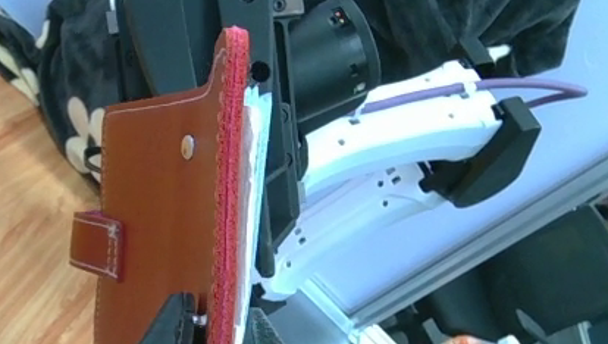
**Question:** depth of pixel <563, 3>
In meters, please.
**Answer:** 0.691

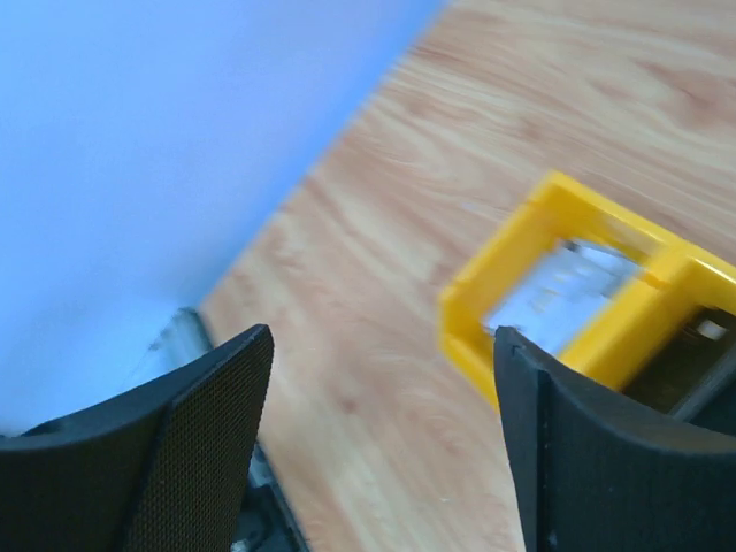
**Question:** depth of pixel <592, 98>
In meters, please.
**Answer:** 0.490

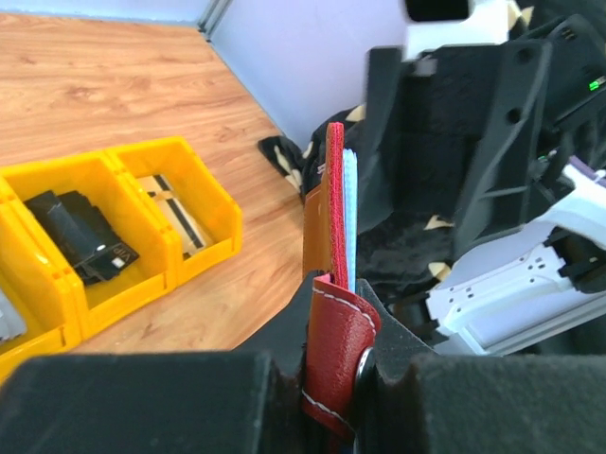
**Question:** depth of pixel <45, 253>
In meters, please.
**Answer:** 0.399

